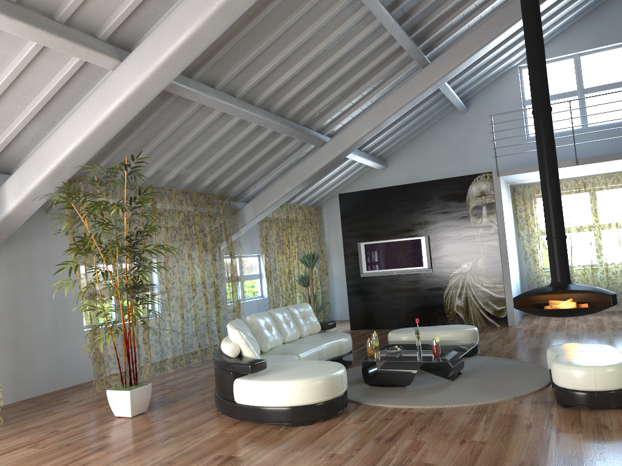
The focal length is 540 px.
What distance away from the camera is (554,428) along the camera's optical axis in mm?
3806

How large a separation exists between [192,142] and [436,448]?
5.08 m

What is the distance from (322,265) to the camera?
991 inches

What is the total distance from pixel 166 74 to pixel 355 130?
4207 mm

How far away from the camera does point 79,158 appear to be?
5.24m

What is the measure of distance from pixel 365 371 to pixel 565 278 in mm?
2839

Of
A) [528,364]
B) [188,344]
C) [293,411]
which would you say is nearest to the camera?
[293,411]

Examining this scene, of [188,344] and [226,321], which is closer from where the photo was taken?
[188,344]

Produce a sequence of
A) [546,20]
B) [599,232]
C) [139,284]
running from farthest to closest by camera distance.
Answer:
1. [599,232]
2. [546,20]
3. [139,284]

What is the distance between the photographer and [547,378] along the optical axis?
5.17m

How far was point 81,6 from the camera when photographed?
441 centimetres

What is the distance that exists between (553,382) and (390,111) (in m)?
4.78

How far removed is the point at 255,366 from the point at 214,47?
11.0ft

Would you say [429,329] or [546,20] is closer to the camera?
[429,329]

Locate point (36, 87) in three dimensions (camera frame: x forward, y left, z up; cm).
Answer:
(496, 252, 134)

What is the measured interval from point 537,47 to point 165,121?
15.5ft

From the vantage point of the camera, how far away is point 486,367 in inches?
231

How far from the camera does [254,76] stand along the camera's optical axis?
256 inches

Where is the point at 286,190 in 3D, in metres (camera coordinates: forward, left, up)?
(9.02, 0.41, 0.72)

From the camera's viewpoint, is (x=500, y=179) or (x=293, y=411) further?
(x=500, y=179)

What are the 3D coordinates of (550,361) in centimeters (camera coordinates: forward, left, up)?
(480, -214, -115)

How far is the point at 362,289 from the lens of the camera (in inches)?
397

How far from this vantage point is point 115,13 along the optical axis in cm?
462
